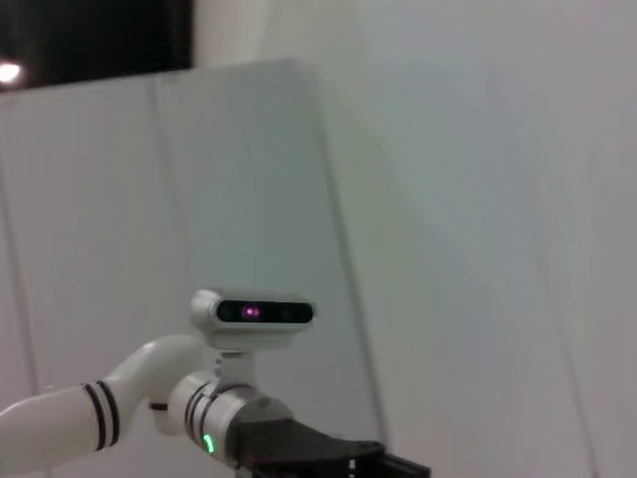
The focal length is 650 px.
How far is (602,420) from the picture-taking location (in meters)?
0.656

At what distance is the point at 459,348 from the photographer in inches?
36.39

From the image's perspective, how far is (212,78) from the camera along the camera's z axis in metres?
1.430

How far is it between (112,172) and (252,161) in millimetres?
292

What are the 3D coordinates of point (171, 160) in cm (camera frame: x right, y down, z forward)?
(-31.4, -16.8, 139.6)

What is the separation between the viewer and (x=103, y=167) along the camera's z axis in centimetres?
137.2

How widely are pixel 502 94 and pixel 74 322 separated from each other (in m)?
0.985

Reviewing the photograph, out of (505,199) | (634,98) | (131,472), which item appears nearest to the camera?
(634,98)

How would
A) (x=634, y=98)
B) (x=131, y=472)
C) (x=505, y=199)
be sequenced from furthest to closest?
(x=131, y=472) → (x=505, y=199) → (x=634, y=98)

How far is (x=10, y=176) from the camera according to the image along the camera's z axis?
134.3 cm

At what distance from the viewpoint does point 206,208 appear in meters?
1.396

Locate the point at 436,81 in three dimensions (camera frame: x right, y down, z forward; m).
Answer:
(0.154, -0.204, 0.841)

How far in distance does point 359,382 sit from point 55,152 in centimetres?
79.6

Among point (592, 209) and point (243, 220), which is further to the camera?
point (243, 220)

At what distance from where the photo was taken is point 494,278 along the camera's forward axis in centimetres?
79.7

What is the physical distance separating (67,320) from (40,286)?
8.6cm

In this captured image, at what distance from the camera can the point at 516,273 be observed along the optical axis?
752mm

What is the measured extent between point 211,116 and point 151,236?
0.954 ft

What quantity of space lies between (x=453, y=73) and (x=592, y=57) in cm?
24.3

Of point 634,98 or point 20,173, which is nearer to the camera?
point 634,98

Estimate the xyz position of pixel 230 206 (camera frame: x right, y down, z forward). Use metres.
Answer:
(-0.191, -0.071, 1.403)

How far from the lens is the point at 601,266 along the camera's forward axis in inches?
24.18

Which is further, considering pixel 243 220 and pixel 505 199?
pixel 243 220
